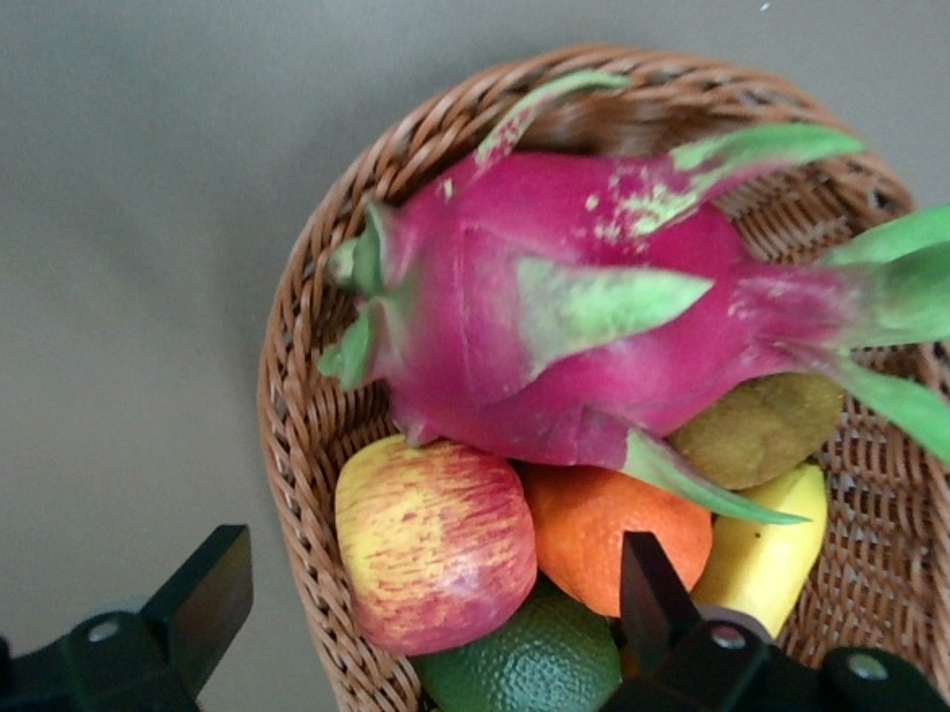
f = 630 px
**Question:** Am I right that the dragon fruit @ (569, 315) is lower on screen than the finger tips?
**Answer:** no

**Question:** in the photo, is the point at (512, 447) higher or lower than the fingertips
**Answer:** higher

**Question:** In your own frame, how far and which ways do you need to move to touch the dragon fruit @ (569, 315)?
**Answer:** right: 3.2 centimeters / up: 6.7 centimeters / back: 1.4 centimeters

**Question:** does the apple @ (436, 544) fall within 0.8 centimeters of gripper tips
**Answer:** no

